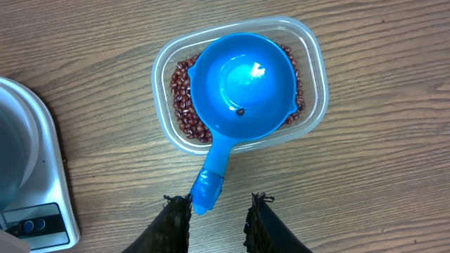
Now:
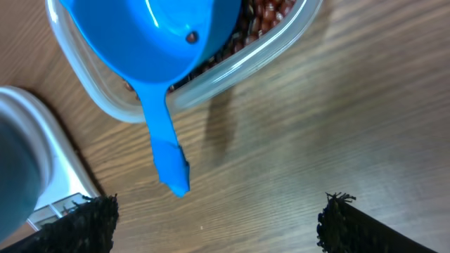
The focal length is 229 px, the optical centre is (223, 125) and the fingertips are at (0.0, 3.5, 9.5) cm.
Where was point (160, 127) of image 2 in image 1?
[216, 162]
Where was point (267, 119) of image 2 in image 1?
[254, 170]
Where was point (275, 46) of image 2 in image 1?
[292, 136]
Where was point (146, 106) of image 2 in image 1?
[214, 147]
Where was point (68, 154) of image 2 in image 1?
[58, 162]
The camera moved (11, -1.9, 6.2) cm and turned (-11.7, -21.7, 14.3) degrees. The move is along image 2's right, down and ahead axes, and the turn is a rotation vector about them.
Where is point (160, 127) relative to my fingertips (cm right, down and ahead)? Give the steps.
Same point in image 1: (216, 162)
Lens distortion: small
Corrected for the turn = (216, 162) rotated by (11.7, 21.7, -14.3) degrees = (309, 105)
Parallax in x = 309 − 160 = 149 px
Pixels from centre = 309 − 223 = 86 px
Depth = (focal length × move right − pixels from centre × move ahead) / parallax = (229 × 11 − 86 × 6.2) / 149 = (2519 − 533.2) / 149 = 1985.8 / 149 = 13.3 cm
Right of the camera = (x − centre x) × depth / focal length = (160 − 223) × 13.3 / 229 = -3.7 cm
Down from the camera = (y − centre y) × depth / focal length = (127 − 125) × 13.3 / 229 = 0.1 cm
From the fingertips = (right, down, depth) − fingertips = (-3.7, 0.1, 13.3) − (0.0, 3.5, 9.5) = (-3.7, -3.4, 3.8) cm
Between the fingers? no
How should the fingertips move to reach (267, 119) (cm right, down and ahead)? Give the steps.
Same point in image 1: (254, 170)
Lens distortion: small
Corrected for the turn = (254, 170) rotated by (11.7, 21.7, -14.3) degrees = (356, 104)
Parallax in x = 356 − 267 = 89 px
Pixels from centre = 356 − 223 = 133 px
Depth = (focal length × move right − pixels from centre × move ahead) / parallax = (229 × 11 − 133 × 6.2) / 89 = (2519 − 824.6) / 89 = 1694.4 / 89 = 19.0 cm
Right of the camera = (x − centre x) × depth / focal length = (267 − 223) × 19.0 / 229 = 3.7 cm
Down from the camera = (y − centre y) × depth / focal length = (119 − 125) × 19.0 / 229 = -0.5 cm
From the fingertips = (right, down, depth) − fingertips = (3.7, -0.5, 19.0) − (0.0, 3.5, 9.5) = (3.7, -4.0, 9.5) cm
Between the fingers? no
